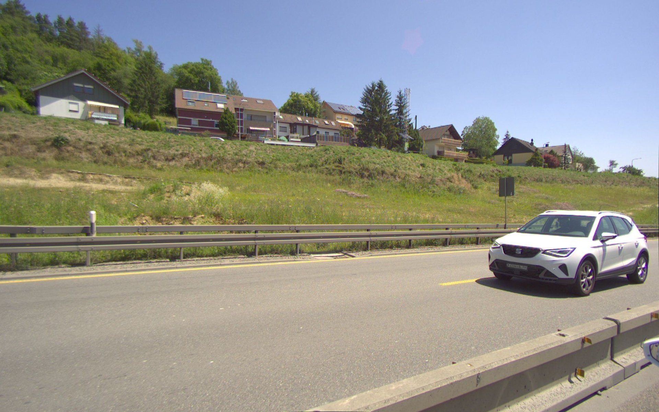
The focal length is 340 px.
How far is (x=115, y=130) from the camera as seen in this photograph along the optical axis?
37295mm

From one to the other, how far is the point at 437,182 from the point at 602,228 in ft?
122

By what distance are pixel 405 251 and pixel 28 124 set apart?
39.0 meters

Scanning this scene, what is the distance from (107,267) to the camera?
287 inches

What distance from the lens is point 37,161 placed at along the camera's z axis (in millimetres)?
29460

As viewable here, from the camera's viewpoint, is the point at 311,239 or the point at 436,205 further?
the point at 436,205

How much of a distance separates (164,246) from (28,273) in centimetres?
279

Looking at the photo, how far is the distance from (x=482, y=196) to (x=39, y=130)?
47.4m

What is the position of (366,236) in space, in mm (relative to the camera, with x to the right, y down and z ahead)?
(1164, 910, 11454)

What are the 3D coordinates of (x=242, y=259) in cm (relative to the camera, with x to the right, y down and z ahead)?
(-232, 125, 870)

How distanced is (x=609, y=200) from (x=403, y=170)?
35555 mm

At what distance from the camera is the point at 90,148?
33.5m

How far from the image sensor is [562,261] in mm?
6507

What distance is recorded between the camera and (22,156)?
2926 centimetres

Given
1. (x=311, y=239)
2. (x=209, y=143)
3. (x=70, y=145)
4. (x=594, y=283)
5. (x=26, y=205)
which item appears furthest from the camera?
(x=209, y=143)

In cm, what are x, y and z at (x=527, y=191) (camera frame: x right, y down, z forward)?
(2932, -247, 5085)

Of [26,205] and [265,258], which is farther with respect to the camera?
[26,205]

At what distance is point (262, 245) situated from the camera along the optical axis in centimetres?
1025

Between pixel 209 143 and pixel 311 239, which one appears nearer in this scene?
pixel 311 239

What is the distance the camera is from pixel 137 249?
338 inches

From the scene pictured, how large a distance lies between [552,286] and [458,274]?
70.0 inches

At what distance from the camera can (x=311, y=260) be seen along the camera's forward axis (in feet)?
29.7

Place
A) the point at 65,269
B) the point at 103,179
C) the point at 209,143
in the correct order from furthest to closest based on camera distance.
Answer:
1. the point at 209,143
2. the point at 103,179
3. the point at 65,269
